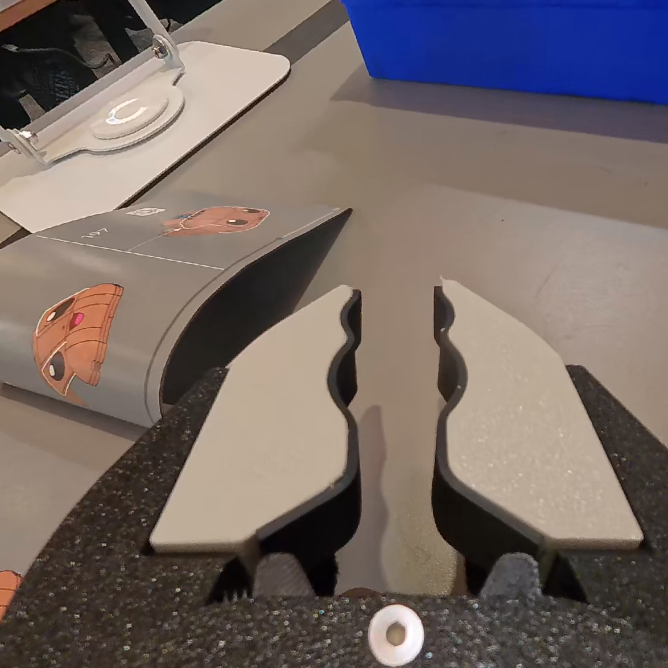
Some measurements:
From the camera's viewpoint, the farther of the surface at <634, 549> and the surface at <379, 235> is the surface at <379, 235>.
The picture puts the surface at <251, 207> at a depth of 270 millimetres.
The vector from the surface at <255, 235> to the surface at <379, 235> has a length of 62 millimetres.
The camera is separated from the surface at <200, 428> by 85 millimetres.
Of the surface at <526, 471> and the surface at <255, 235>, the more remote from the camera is the surface at <255, 235>.
